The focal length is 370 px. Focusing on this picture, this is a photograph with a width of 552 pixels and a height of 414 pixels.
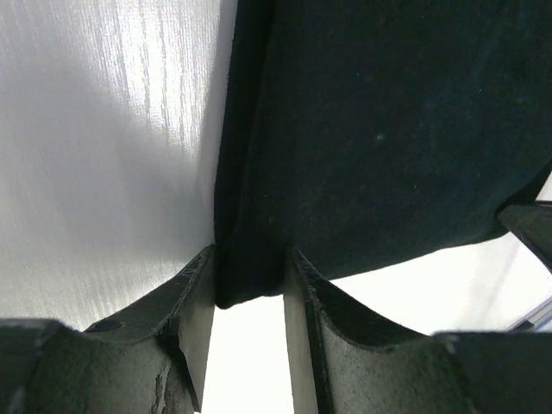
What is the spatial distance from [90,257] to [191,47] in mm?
74

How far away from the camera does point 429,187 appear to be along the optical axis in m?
0.20

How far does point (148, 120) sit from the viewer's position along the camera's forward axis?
111 mm

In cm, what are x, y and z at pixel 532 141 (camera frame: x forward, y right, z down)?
(23.4, 15.4, -3.9)

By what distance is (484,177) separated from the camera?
0.22 meters

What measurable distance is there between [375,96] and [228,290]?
0.10 metres

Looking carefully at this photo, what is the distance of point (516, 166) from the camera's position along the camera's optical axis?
0.24 metres

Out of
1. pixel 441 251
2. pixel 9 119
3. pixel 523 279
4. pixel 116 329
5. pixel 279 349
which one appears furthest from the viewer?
pixel 523 279

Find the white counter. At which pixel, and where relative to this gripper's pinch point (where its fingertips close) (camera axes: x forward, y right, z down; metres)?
(34,173), offset (-0.050, -0.056, -0.028)

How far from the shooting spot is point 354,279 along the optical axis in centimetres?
21.3

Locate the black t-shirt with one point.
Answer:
(397, 128)

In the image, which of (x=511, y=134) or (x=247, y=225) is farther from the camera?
(x=511, y=134)

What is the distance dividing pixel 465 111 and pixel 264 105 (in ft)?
0.38

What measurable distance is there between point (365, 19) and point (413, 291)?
0.20 m

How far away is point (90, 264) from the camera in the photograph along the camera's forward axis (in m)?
0.12

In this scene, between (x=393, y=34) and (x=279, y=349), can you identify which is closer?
(x=393, y=34)

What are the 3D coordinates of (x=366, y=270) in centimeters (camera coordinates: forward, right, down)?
(20.3, 4.8, 3.4)

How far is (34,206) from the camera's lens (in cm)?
10.3

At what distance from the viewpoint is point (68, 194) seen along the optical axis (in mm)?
106
